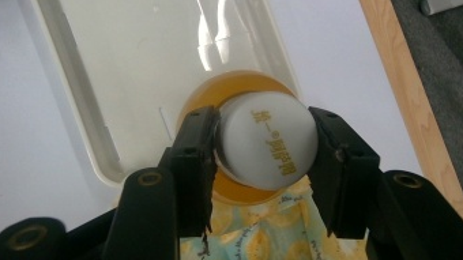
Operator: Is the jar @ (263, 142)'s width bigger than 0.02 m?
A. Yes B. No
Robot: A. Yes
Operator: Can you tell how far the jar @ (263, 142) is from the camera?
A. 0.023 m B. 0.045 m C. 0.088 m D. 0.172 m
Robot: C. 0.088 m
